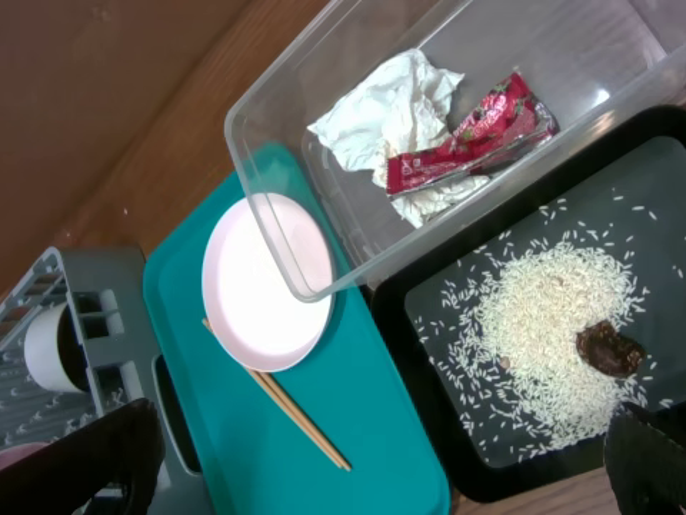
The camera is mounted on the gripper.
| viewer distance to point (428, 30) | 39.8 cm |
| viewer distance to point (69, 135) | 61.8 cm |
| viewer distance to point (412, 36) | 40.2 cm |
| viewer distance to point (266, 172) | 42.2 cm |
